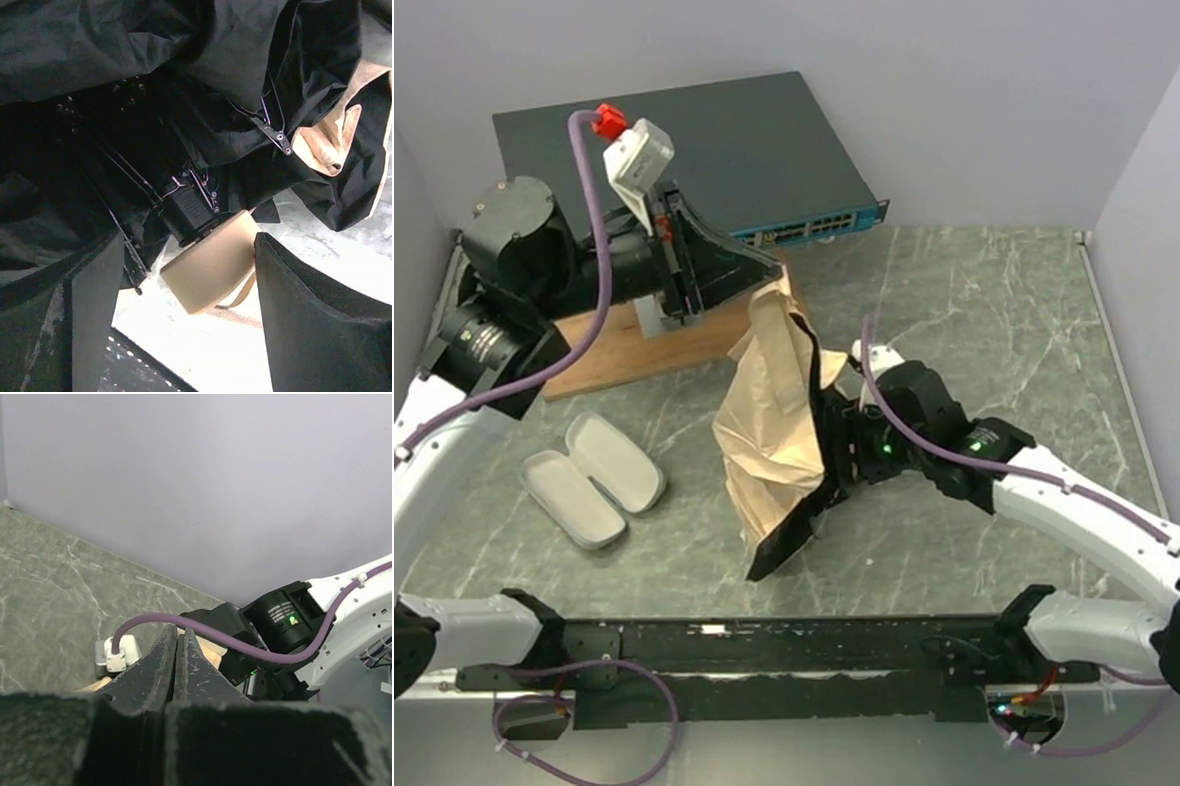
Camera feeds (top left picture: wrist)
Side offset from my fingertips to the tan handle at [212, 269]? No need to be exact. right 1 centimetre
